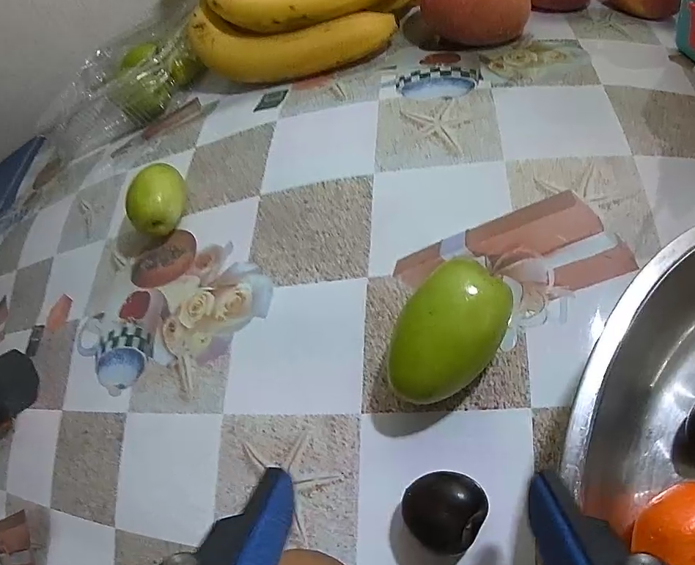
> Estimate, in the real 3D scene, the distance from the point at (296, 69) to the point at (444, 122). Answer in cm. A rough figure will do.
12 cm
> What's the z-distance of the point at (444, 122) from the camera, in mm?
237 mm
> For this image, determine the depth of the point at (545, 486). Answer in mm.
93 mm
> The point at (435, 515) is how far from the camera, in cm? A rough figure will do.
13 cm
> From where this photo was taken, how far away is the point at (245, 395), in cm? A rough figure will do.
20 cm
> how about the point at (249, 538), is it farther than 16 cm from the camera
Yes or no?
no
